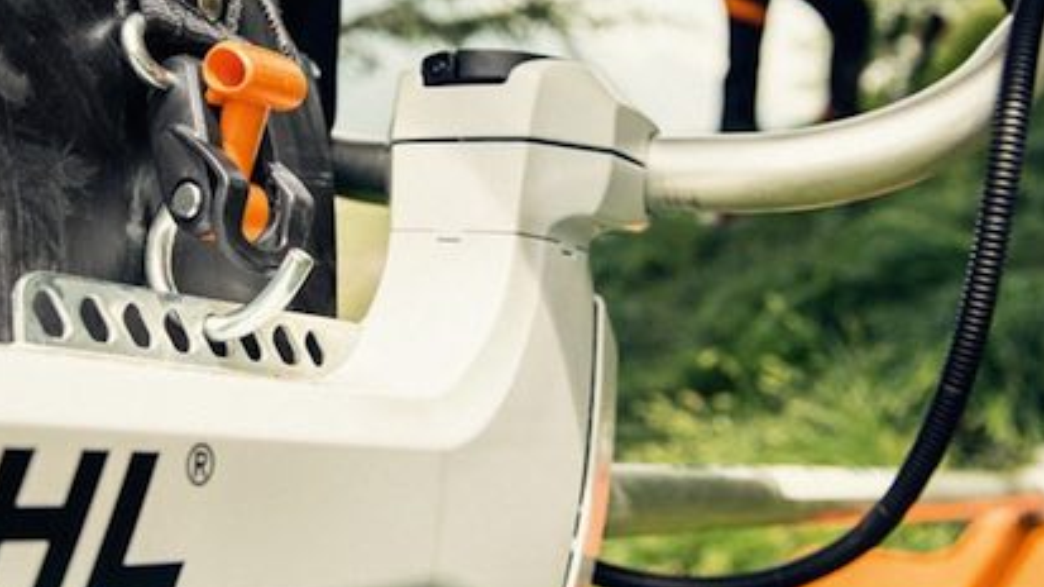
Q: Who's closer to the camera, the perforated metal bracket near (170, 327) or the curved metal shaft near (815, 153)? Tell me briefly.
A: Going with the perforated metal bracket.
Q: i need the depth for the black corrugated cable near (949, 375)
Give it in cm. Tell me briefly.
A: Roughly 81 cm.
Q: Depth reading at the spot at (549, 198) (cm)? Answer in a sentence.
A: It's 76 cm away.
Q: From this vantage point, how far off is the spot at (208, 585) (cm)? Tell me briefly.
A: Looks like 58 cm.
Q: Depth to the spot at (89, 49), please. Give it in cm. Answer in a sentence.
A: The depth is 67 cm.
